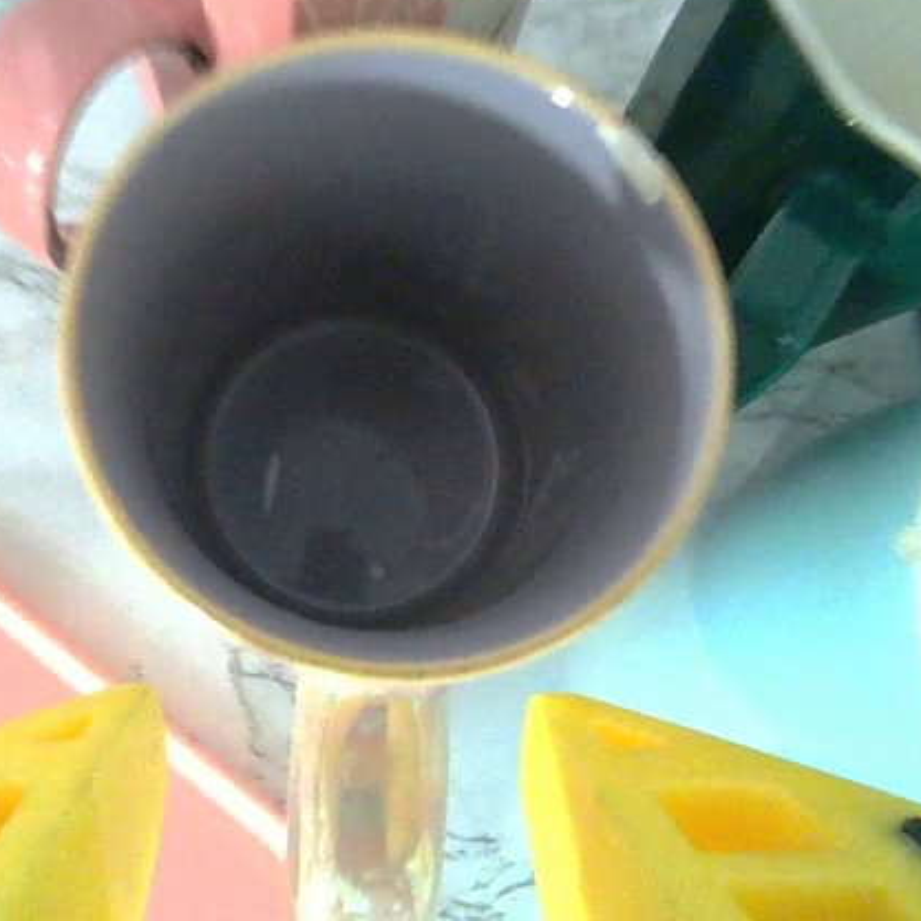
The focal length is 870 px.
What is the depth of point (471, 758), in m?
0.21
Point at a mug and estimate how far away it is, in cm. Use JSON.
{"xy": [396, 334], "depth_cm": 22.0}
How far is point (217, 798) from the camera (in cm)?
19.7
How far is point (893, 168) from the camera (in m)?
0.13
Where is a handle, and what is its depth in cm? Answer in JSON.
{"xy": [115, 5], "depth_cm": 12.8}
